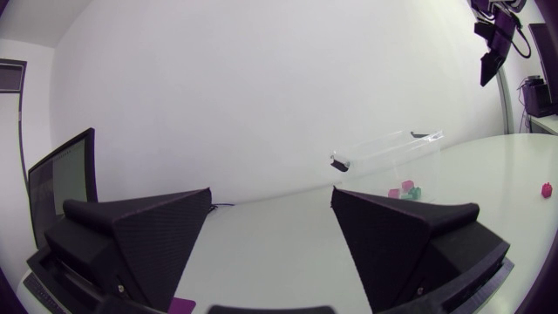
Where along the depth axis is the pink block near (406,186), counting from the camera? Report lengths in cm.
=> Depth: 37.3 cm.
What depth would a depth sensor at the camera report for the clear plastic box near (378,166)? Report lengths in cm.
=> I'd say 35.7 cm.
